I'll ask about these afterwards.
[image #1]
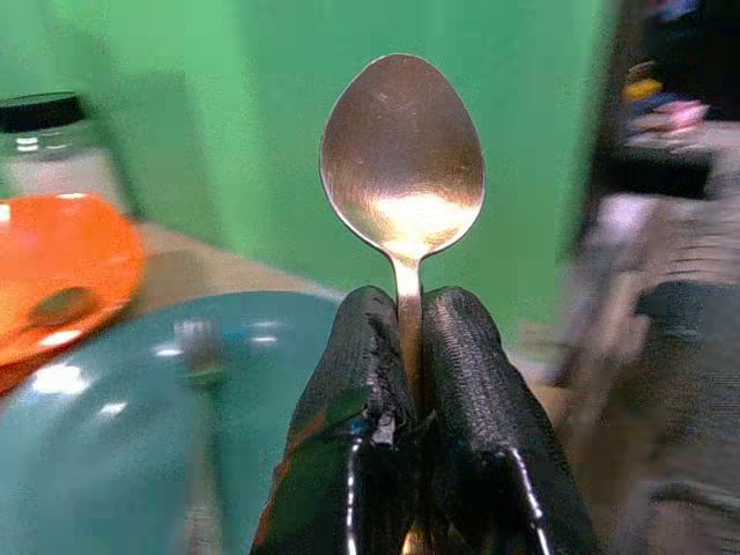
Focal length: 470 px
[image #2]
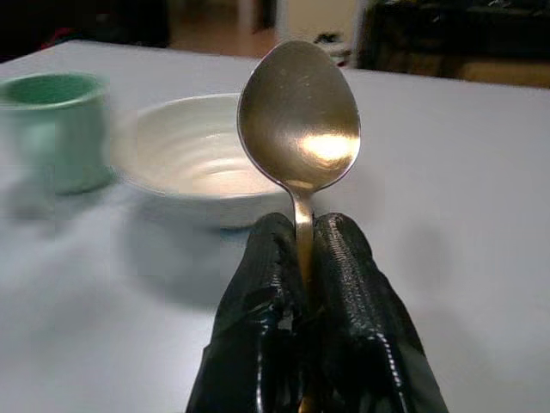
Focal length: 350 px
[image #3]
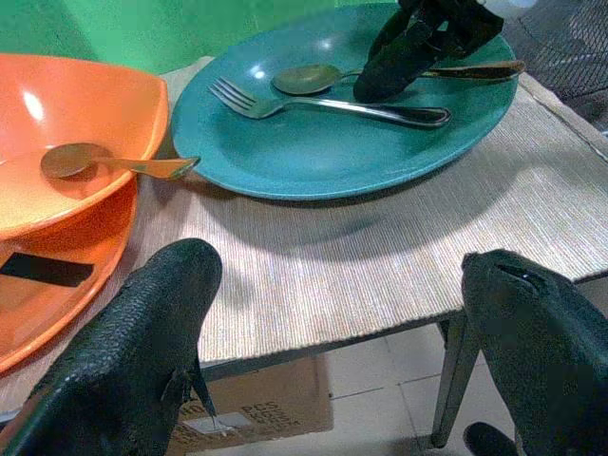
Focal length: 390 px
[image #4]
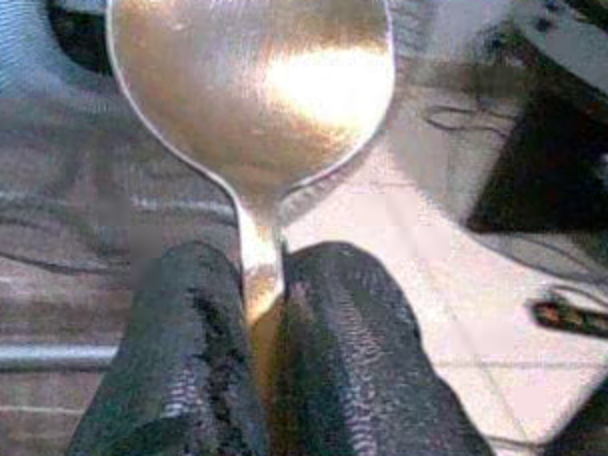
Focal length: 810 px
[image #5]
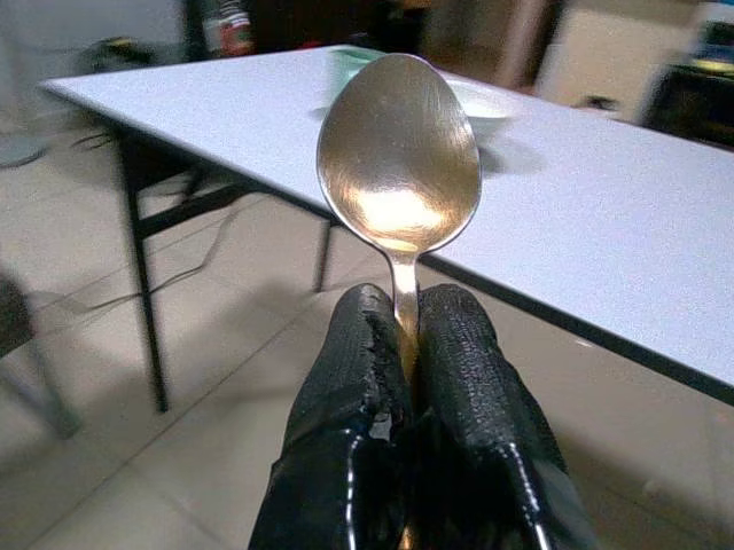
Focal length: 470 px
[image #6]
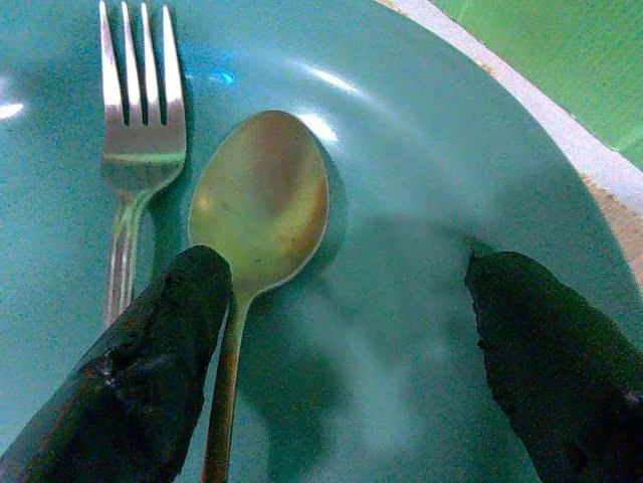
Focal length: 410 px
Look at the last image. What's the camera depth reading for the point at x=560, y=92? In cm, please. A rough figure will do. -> Maybe 13 centimetres.
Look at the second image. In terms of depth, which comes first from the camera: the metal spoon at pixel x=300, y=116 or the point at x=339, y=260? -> The point at x=339, y=260 is nearer.
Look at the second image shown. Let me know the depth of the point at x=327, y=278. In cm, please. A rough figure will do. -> Maybe 7 centimetres.
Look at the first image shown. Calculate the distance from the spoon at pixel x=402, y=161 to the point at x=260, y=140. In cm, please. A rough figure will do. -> Roughly 28 centimetres in a straight line.
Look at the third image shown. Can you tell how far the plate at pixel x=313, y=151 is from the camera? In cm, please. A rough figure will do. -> It's 26 centimetres away.
